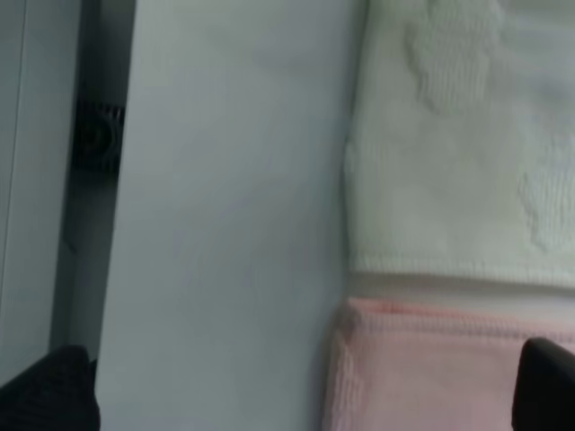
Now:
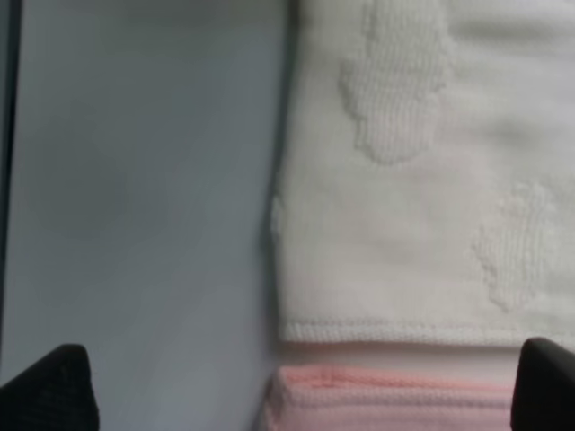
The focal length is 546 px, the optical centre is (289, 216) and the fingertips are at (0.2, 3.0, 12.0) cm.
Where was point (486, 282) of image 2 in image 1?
[529, 225]
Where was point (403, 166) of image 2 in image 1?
[458, 116]
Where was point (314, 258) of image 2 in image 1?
[380, 198]
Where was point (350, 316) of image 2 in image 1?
[411, 251]
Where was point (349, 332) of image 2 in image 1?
[410, 265]
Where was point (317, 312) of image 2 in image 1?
[383, 247]
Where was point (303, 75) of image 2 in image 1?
[373, 36]
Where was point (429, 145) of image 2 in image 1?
[480, 99]
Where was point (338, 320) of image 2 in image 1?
[401, 254]
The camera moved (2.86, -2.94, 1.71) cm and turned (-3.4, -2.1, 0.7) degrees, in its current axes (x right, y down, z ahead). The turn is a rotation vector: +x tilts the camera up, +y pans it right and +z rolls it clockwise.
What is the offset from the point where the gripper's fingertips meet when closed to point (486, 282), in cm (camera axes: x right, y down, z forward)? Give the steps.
Same point in image 1: (529, 225)
Lens distortion: small
Corrected for the turn = (529, 225) rotated by (3.4, 2.1, -0.7) degrees = (553, 189)
Disparity in y = 189 - 282 = -93 px
Pixels from centre = 189 - 216 = -27 px
Depth = (focal length × move down - pixels from centre × move ahead) / disparity = (546 × (-2.94) - (-27) × 1.71) / (-93) = (-1605.24 - (-46.17)) / (-93) = -1559.07 / (-93) = 16.8 cm
Right of the camera = (x - centre x) × depth / focal length = (486 - 289) × 16.8 / 546 = 6.1 cm
Down from the camera = (y - centre y) × depth / focal length = (282 - 216) × 16.8 / 546 = 2.0 cm
Offset = (right, down, depth) - fingertips = (6.1, 2.0, 16.8) - (0.2, 3.0, 12.0) = (5.9, -1.0, 4.8) cm
Is that point where the fingertips would close? no
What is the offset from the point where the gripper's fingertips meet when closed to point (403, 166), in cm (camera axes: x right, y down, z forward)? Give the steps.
Same point in image 1: (458, 116)
Lens distortion: small
Corrected for the turn = (458, 116) rotated by (3.4, 2.1, -0.7) degrees = (481, 78)
Disparity in y = 78 - 166 = -88 px
Pixels from centre = 78 - 216 = -138 px
Depth = (focal length × move down - pixels from centre × move ahead) / disparity = (546 × (-2.94) - (-138) × 1.71) / (-88) = (-1605.24 - (-235.98)) / (-88) = -1369.26 / (-88) = 15.6 cm
Right of the camera = (x - centre x) × depth / focal length = (403 - 289) × 15.6 / 546 = 3.3 cm
Down from the camera = (y - centre y) × depth / focal length = (166 - 216) × 15.6 / 546 = -1.4 cm
Offset = (right, down, depth) - fingertips = (3.3, -1.4, 15.6) - (0.2, 3.0, 12.0) = (3.1, -4.4, 3.6) cm
Is that point where the fingertips would close? no
